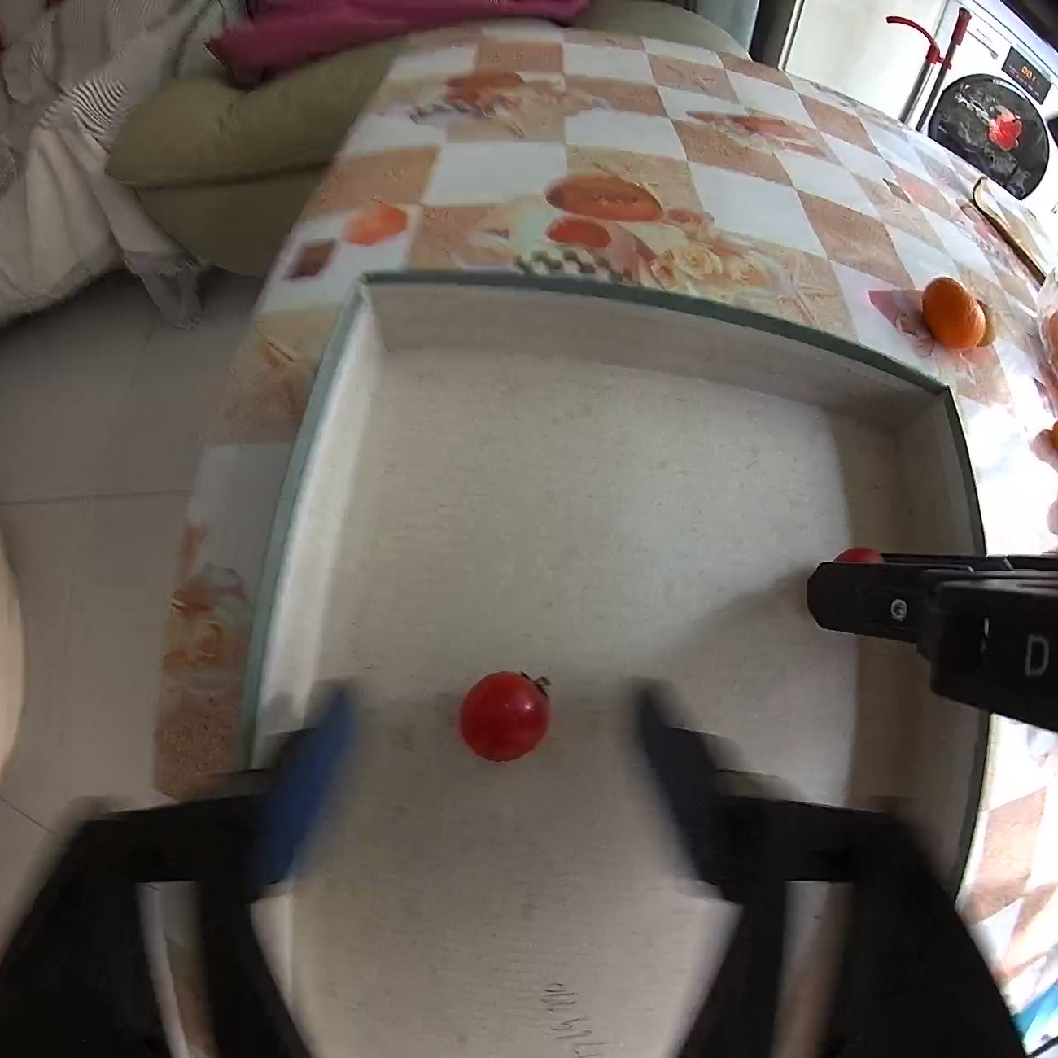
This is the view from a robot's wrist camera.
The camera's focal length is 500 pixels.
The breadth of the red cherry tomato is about 0.022 m.
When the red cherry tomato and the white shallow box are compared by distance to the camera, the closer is the red cherry tomato.
